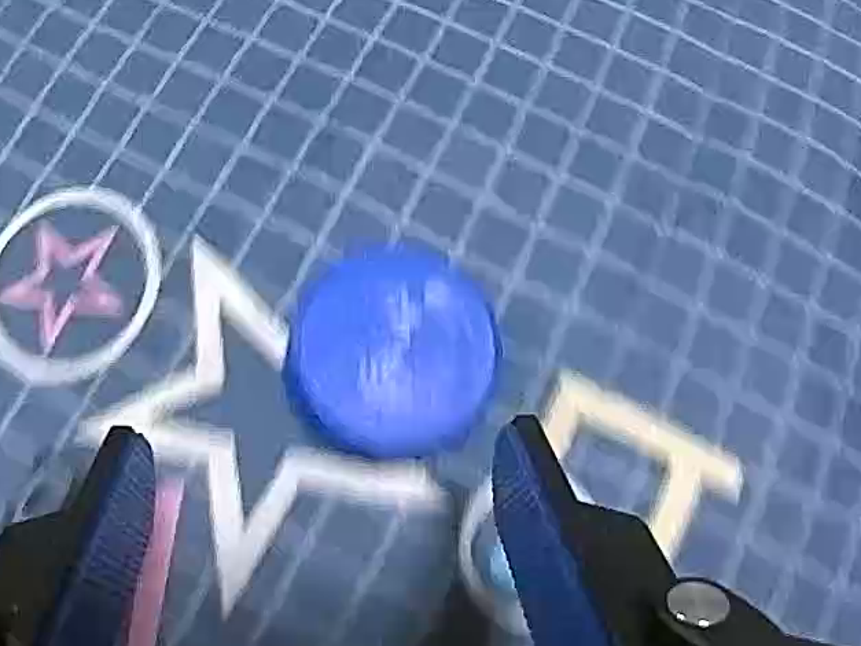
Point to a blue bottle cap, then give the depth in cm. Answer in JSON.
Answer: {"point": [392, 349], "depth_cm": 13.4}
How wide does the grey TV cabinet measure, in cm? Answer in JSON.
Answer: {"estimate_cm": null}
